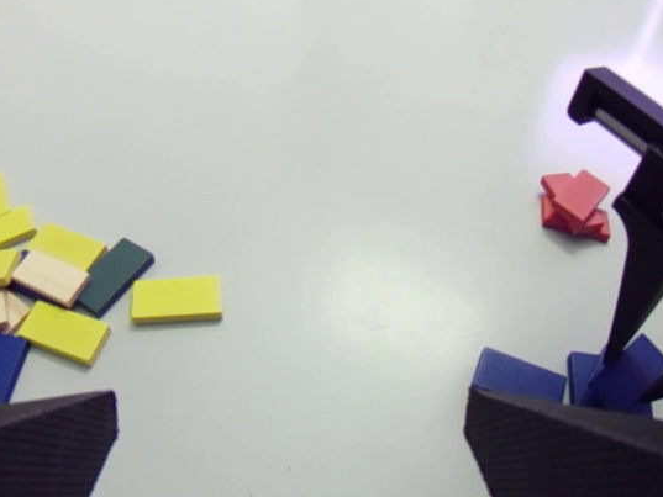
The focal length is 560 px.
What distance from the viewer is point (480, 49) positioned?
0.43 meters

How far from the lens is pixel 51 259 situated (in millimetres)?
252

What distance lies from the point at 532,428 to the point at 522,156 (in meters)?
0.28

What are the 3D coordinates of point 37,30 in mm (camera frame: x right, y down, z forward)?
(-262, -201, 431)

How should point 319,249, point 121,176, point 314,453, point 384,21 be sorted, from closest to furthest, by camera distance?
point 314,453, point 319,249, point 121,176, point 384,21

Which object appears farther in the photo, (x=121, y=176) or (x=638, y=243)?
(x=121, y=176)

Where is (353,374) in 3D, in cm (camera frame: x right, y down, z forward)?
(1.0, 5.4, 23.6)

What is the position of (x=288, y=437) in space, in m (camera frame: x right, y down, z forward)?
(-0.017, 0.076, 0.216)

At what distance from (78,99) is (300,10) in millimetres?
206

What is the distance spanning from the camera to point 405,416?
0.23 meters

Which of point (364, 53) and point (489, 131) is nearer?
point (489, 131)

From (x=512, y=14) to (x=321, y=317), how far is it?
0.39m

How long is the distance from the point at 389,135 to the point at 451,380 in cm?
16.8

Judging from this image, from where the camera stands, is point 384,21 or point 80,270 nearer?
point 80,270

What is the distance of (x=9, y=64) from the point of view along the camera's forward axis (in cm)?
39.3

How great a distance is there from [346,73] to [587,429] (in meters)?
0.35

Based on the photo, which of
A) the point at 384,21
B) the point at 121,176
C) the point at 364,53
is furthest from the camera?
the point at 384,21

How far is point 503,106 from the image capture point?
1.233 ft

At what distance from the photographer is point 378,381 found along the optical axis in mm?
235

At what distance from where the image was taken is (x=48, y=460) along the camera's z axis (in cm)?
7.7

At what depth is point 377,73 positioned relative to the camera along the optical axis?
39.2 cm

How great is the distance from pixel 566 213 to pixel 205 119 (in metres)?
0.23

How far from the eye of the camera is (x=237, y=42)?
16.25 inches
